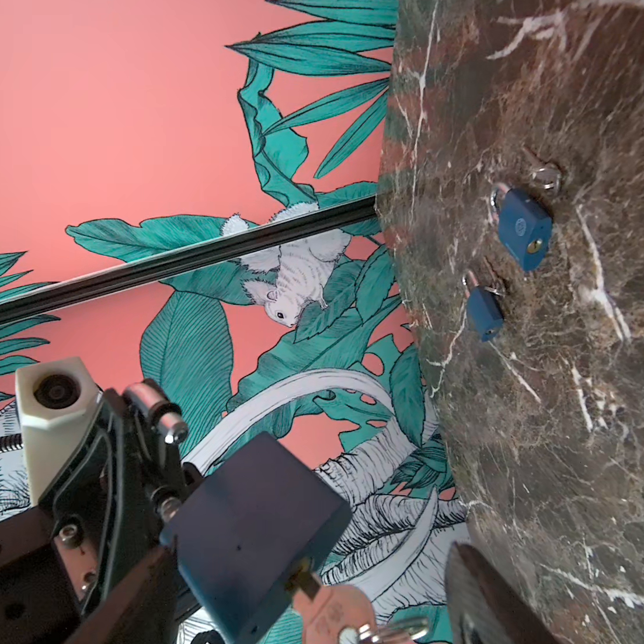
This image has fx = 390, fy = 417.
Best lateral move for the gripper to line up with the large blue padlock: left.
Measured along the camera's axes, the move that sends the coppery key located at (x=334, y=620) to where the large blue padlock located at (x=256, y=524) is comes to 2.1 centimetres left, 2.0 centimetres up and 0.7 centimetres forward.
